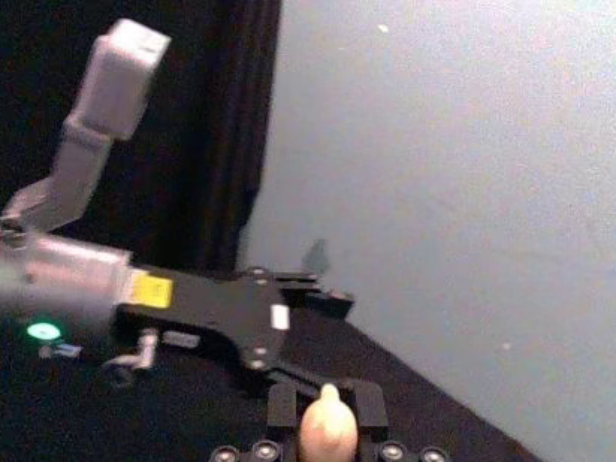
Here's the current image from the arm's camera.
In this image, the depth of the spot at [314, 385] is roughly 32.0 centimeters.
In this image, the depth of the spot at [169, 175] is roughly 95.5 centimeters.
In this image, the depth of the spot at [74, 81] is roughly 84.7 centimeters.
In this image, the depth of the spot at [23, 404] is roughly 44.7 centimeters.
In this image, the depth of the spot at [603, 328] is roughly 47.7 centimeters.
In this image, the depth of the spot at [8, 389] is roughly 46.0 centimeters.
